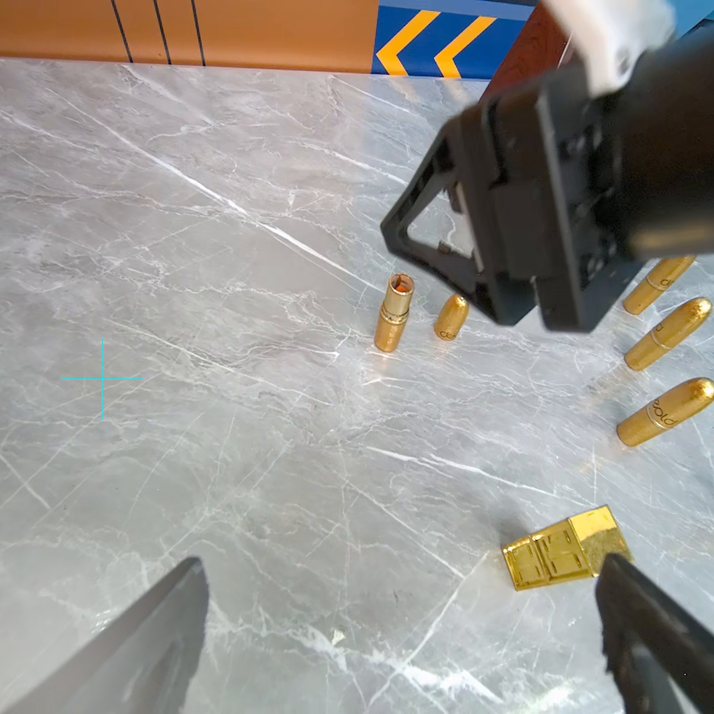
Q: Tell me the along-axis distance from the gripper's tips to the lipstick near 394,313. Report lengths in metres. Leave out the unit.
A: 0.174
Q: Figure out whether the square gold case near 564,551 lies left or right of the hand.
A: right
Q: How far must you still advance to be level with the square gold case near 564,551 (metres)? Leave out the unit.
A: 0.061
